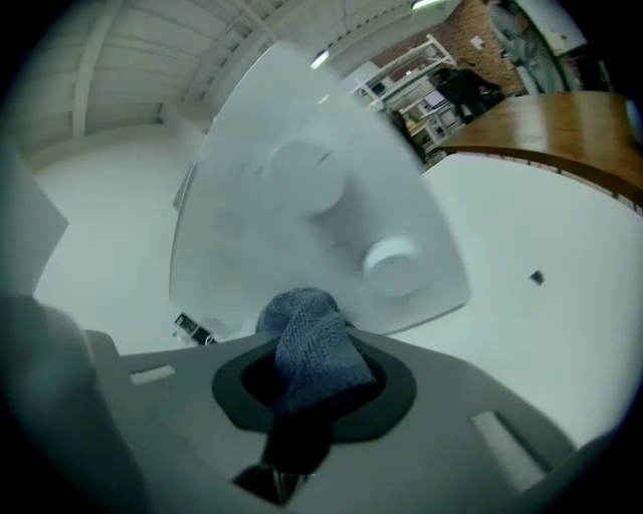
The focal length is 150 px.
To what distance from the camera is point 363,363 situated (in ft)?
0.214

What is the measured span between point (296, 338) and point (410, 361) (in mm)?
59

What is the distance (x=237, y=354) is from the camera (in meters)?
0.063

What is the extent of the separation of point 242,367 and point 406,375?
2.82 inches

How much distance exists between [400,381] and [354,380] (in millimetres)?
21

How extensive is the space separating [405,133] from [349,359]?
6.428ft

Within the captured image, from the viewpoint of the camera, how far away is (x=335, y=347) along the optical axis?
0.227 ft

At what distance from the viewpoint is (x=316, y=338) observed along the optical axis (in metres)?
0.073

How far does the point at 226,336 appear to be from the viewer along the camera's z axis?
0.269m

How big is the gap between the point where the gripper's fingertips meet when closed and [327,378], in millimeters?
49

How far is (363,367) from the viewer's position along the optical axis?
0.208 ft

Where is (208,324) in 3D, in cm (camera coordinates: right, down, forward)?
(-23.2, 14.8, 26.0)

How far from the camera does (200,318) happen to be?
25.6cm

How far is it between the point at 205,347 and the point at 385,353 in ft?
0.309

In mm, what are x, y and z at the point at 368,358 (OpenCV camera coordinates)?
(25, 54, 67)

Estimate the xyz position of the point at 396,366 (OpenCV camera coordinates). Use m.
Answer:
(0.035, 0.052, 0.056)

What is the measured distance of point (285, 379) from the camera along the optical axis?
67 millimetres

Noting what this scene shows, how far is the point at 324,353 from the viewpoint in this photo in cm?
6.6
